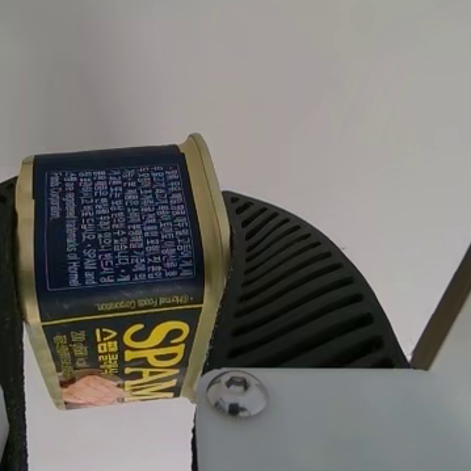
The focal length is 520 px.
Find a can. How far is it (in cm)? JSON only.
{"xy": [125, 234], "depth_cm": 11.0}
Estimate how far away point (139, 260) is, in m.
0.108
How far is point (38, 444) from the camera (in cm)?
26.9
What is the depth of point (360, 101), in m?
0.248
